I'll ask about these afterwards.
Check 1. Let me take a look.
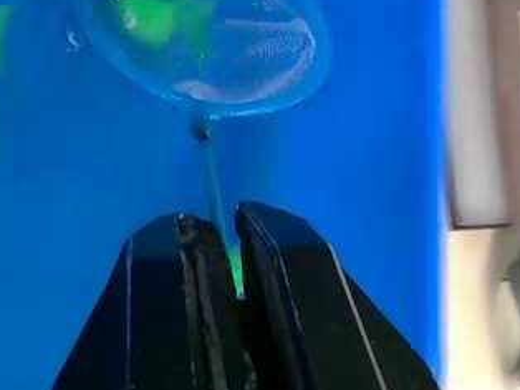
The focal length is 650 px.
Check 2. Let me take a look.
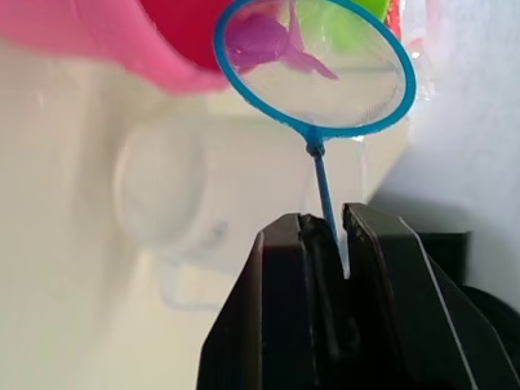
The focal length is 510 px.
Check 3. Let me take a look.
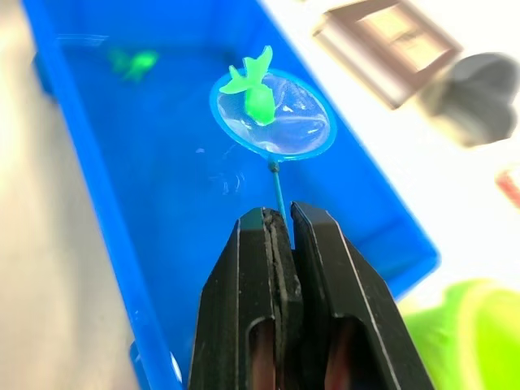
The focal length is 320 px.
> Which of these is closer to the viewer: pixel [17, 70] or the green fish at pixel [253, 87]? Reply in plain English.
It's the green fish at pixel [253, 87].
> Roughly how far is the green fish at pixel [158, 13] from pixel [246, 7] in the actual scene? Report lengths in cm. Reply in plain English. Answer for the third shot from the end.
Looks like 3 centimetres.
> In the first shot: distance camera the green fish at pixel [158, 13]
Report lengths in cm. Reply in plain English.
It's 17 centimetres away.
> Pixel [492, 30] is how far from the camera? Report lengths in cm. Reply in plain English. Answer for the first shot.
38 centimetres from the camera.
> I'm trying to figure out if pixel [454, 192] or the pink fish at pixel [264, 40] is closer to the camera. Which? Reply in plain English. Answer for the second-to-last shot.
the pink fish at pixel [264, 40]
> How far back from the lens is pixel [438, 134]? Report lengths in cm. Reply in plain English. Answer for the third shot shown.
Looks like 41 centimetres.
